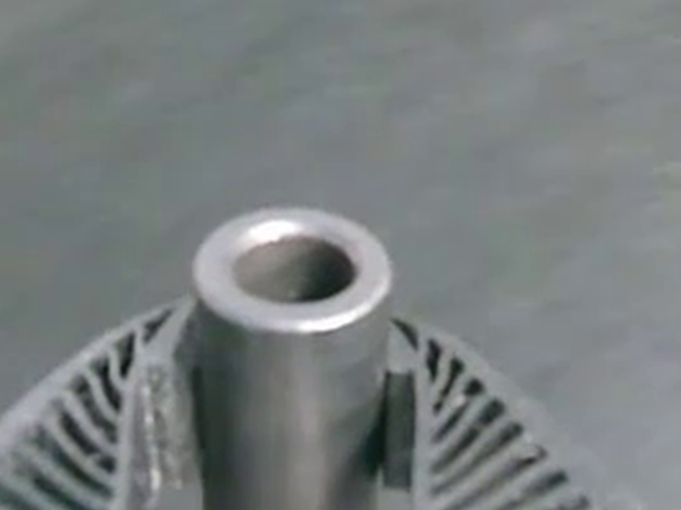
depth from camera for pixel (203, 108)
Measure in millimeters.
Maybe 233 mm.

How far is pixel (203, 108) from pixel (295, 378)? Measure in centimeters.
Around 13.0 cm, point to point.

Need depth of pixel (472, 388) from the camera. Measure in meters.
Depth: 0.117 m.

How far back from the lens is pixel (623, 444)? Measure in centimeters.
Roughly 20.3 cm from the viewpoint.

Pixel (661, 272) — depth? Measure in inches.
Pixel (661, 272) sits about 8.4 in away.

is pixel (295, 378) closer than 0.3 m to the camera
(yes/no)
Yes

